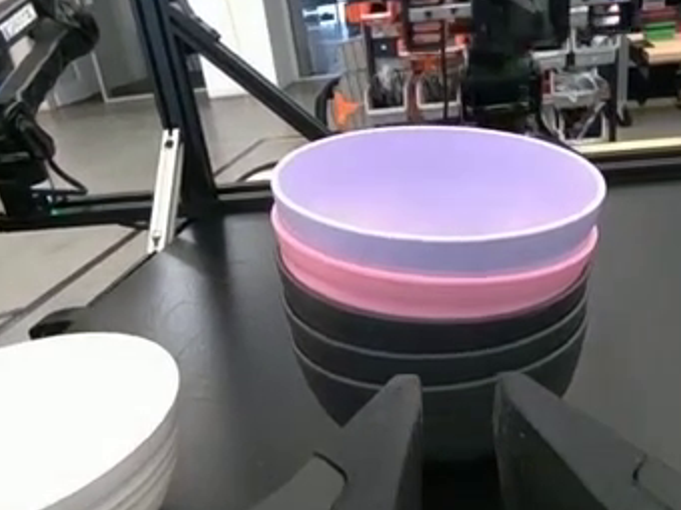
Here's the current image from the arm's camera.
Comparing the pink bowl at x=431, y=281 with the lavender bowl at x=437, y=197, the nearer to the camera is the pink bowl.
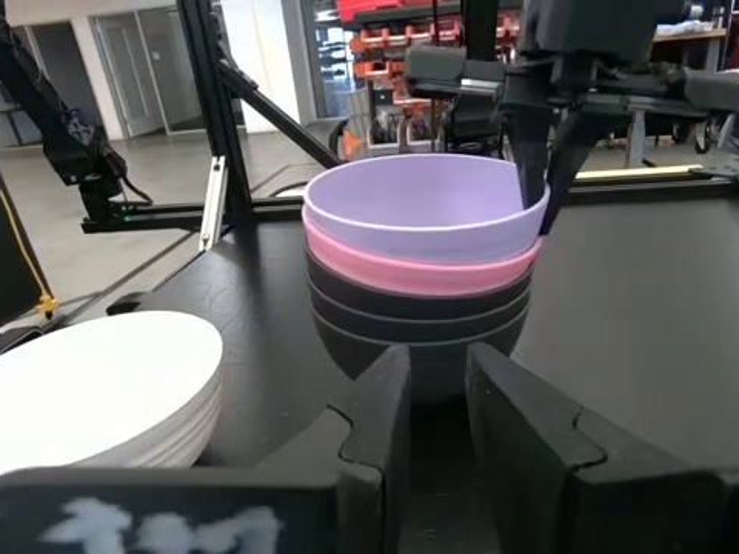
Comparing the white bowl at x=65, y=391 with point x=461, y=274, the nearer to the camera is point x=461, y=274.
